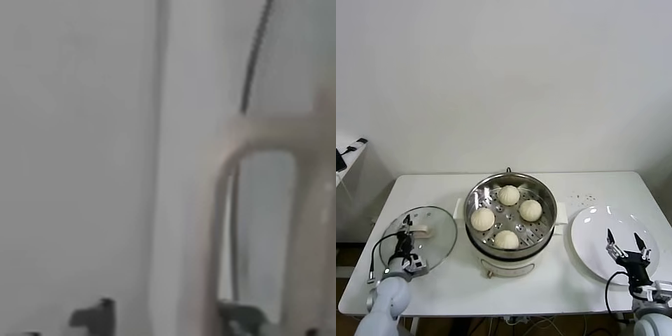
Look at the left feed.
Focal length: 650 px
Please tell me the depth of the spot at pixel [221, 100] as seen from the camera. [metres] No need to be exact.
0.38 m
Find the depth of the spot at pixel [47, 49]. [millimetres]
491 mm
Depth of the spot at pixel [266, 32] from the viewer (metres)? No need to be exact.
0.30 m
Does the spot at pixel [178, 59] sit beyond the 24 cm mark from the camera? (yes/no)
yes
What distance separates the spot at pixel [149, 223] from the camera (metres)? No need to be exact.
0.55 m
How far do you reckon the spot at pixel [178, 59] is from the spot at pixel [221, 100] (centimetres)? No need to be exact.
10 cm
